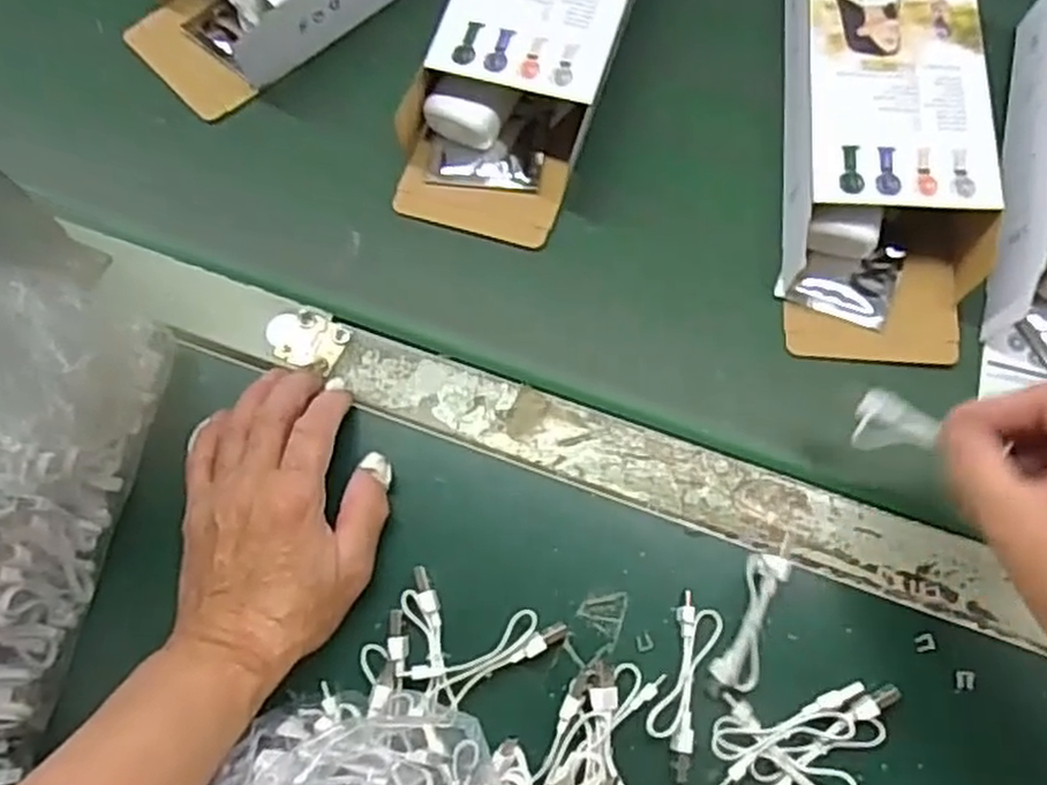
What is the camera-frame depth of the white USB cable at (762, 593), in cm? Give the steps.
Edges: (785, 540), (734, 694)
Physical span across the view: about 7.5 cm
Span in the image = sqrt((785 - 734)^2 + (694 - 540)^2) = 162 px
Focal length: about 810 px
Depth = focal length * physical span / span in the image = 810 * 7.5 / 162 = 37.5 cm
